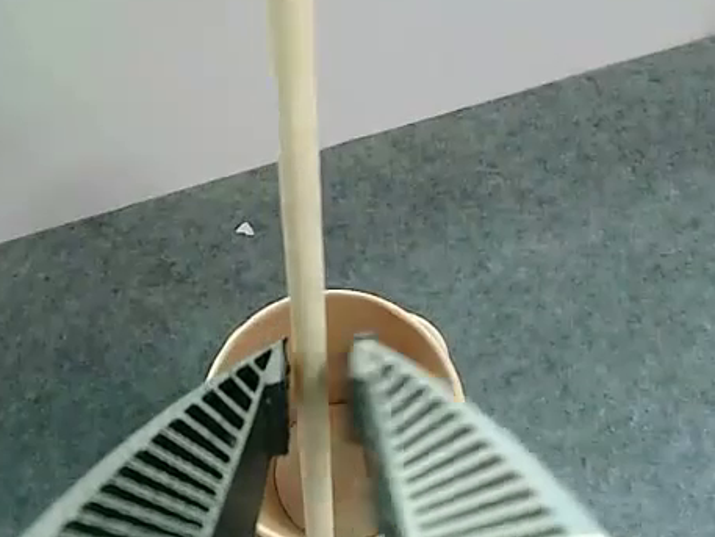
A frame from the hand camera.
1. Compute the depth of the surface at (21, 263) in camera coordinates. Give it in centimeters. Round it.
approx. 45 cm
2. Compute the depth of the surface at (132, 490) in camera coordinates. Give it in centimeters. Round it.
approx. 9 cm
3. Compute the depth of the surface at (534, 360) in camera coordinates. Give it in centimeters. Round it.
approx. 39 cm
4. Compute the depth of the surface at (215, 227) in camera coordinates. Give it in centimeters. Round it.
approx. 46 cm
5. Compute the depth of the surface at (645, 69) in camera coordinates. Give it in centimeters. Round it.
approx. 51 cm
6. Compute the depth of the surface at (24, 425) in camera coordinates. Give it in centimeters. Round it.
approx. 39 cm
